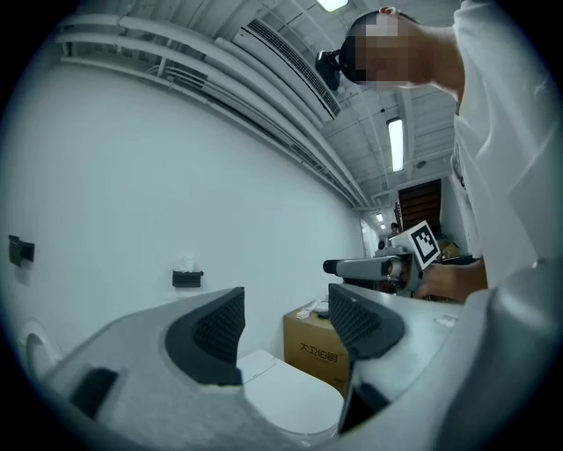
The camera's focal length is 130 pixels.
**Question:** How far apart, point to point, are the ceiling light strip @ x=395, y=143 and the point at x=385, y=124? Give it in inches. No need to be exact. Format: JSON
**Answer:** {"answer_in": 16}

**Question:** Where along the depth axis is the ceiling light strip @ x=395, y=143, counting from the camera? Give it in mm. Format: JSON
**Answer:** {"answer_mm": 1323}

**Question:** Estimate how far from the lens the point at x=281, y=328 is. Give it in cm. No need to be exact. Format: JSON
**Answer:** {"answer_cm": 114}

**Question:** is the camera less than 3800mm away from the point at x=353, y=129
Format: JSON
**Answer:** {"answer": true}

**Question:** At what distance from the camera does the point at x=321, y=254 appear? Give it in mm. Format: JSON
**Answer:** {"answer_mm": 1935}

